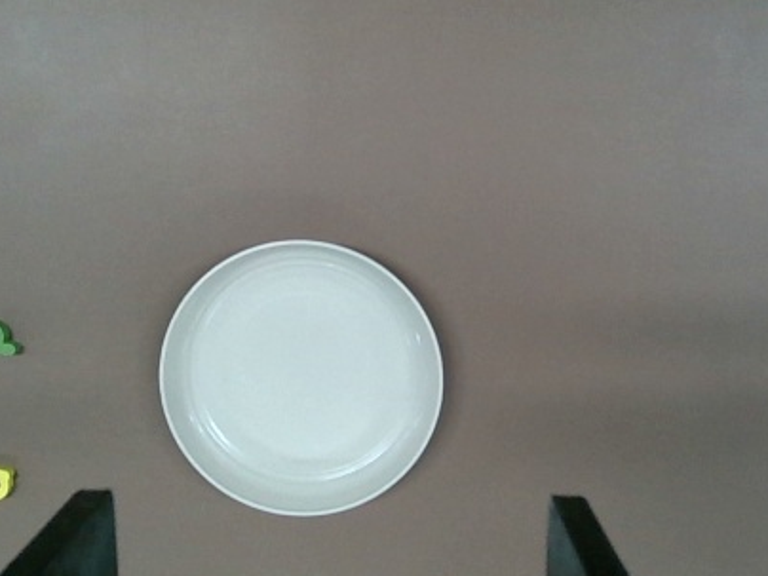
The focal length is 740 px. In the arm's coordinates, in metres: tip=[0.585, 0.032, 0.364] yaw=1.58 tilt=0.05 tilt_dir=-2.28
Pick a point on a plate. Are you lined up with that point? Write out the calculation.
Plate: at (299, 373)
Going straight down, the gripper lands at: (385, 288)
Error right in the picture ≈ -0.064 m
Error up in the picture ≈ -0.063 m
Picture right, in the arm's axes = (cos(yaw), sin(yaw)) = (cos(1.58), sin(1.58)) = (-0.009, 1.000)
Picture up, in the arm's axes = (-sin(yaw), cos(yaw)) = (-1.000, -0.009)
Move = error right · picture right + error up · picture up = -0.064 · (-0.009, 1.000) + (-0.063) · (-1.000, -0.009) = (0.064, -0.063) m
Goal = tip + move = (0.585, 0.032) + (0.064, -0.063) = (0.649, -0.031) m
Distance to move = √(0.064² + (-0.063)²) = 0.090 m
Lined up (within 0.02 m)? 0.090 ≥ 0.02, so no
